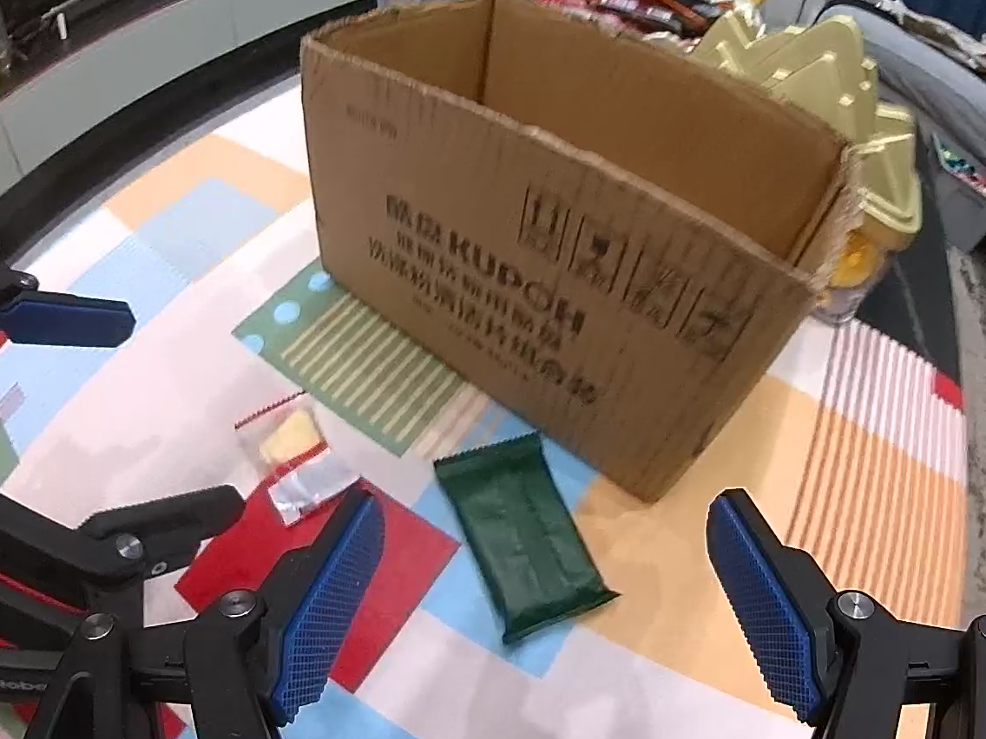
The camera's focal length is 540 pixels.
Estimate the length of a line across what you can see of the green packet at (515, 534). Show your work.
Real size ≈ 4.6 cm
Opposite edges: (473, 552), (570, 513)
Apparent size = √((570 - 473)² + (552 - 513)²) = 105 px
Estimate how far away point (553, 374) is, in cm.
22.4
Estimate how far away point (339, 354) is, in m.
0.280
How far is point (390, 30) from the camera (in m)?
0.234
